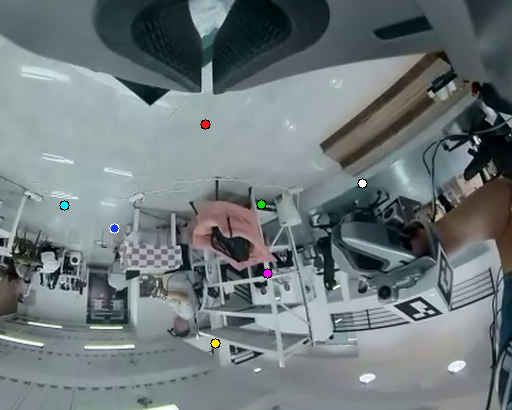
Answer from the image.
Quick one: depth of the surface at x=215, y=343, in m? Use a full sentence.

The surface at x=215, y=343 has a depth from the camera of 4.79 m.

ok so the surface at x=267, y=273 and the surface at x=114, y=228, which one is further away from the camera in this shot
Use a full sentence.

Of the surface at x=267, y=273 and the surface at x=114, y=228, the more distant from the viewpoint is the surface at x=114, y=228.

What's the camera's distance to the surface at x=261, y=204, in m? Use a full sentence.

Judging by eye, the surface at x=261, y=204 is 3.64 m from the camera.

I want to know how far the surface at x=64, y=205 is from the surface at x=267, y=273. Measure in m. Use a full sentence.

The estimated distance from the surface at x=267, y=273 to the surface at x=64, y=205 is 3.82 m.

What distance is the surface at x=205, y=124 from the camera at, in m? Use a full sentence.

The camera depth at the surface at x=205, y=124 is 1.64 m.

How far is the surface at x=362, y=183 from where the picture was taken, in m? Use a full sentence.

The depth of the surface at x=362, y=183 is 2.93 m.

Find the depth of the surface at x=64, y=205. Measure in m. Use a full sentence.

Measured from the camera, the surface at x=64, y=205 is 2.26 m away.

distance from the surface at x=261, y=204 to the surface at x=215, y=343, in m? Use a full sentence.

The distance separating the surface at x=261, y=204 and the surface at x=215, y=343 is roughly 4.38 m.

